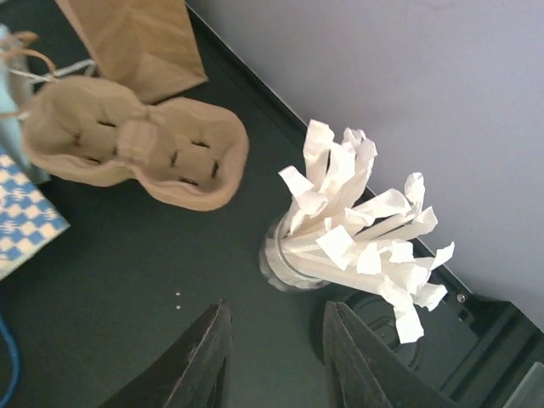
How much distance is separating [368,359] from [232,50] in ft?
1.690

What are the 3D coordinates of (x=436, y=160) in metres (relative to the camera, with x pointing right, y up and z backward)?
(0.170, 0.045, -0.335)

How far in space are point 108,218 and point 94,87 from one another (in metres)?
0.140

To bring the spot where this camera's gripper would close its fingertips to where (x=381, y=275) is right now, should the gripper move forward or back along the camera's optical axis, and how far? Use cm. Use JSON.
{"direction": "forward", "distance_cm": 7.0}

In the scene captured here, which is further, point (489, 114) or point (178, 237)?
point (178, 237)

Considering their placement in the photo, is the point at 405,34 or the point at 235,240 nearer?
the point at 405,34

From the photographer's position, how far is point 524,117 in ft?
0.790

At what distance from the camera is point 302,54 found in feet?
1.271

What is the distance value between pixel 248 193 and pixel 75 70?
0.268 metres

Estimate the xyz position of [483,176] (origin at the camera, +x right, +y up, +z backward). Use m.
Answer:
(0.197, 0.026, -0.303)

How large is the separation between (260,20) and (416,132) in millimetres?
231

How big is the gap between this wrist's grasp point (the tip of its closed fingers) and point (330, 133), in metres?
0.109

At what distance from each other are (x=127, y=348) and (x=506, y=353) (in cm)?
41.5

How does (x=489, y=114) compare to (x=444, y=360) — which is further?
(x=444, y=360)

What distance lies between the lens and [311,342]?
1.170 feet

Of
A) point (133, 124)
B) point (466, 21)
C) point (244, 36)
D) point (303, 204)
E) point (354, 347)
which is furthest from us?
point (244, 36)

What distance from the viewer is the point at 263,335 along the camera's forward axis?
354 millimetres

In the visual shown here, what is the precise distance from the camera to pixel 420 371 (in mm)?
358

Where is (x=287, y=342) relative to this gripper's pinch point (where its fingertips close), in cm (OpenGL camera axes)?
(1.8, -11.4, -25.9)

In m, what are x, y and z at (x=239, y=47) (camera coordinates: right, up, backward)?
(-0.043, 0.229, -0.480)

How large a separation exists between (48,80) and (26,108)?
0.202ft

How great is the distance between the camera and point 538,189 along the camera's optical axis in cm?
26.9

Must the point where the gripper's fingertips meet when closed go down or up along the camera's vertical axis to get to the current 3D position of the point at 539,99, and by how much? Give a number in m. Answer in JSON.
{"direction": "up", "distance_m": 0.105}

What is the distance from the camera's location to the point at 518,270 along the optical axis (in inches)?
13.67

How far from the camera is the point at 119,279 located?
1.166ft

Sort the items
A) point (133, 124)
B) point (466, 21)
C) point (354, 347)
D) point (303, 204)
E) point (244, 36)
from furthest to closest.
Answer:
point (244, 36)
point (133, 124)
point (466, 21)
point (303, 204)
point (354, 347)

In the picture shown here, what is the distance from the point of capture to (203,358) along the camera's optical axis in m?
0.070
